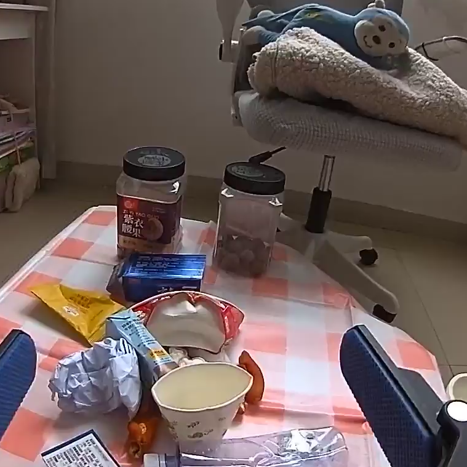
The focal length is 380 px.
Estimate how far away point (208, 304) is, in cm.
40.7
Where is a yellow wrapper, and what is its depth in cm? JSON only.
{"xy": [85, 311], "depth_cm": 47.7}
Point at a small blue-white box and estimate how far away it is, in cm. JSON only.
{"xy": [146, 275], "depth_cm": 50.0}
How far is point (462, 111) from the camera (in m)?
0.567
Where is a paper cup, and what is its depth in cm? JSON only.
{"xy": [197, 397], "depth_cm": 31.0}
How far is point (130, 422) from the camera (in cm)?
32.8
